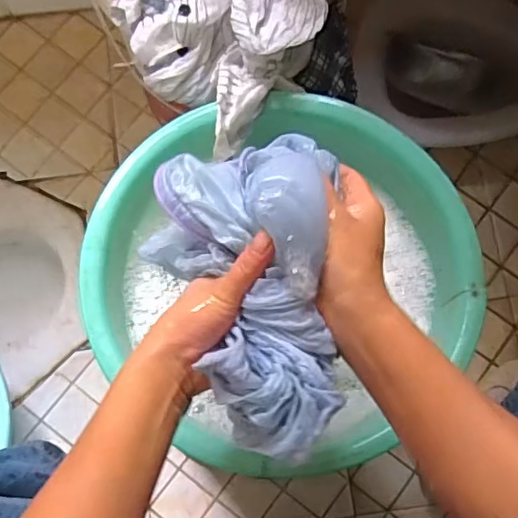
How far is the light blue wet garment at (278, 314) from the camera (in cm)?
36.1
